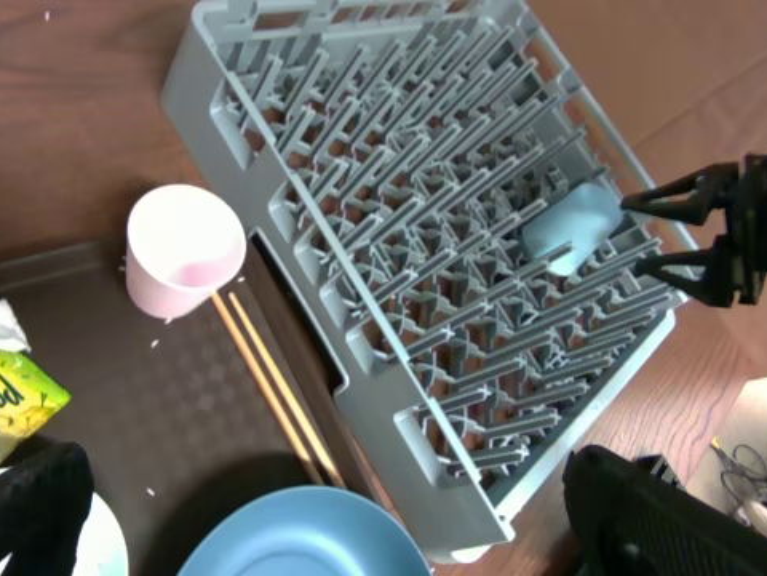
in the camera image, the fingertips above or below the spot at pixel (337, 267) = below
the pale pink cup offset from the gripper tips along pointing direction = 10.9 inches
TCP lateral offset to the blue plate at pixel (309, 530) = left: 0.7 inches
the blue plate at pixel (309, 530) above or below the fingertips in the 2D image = below
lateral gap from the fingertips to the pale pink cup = left: 4.1 inches
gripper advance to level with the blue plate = 7.2 inches
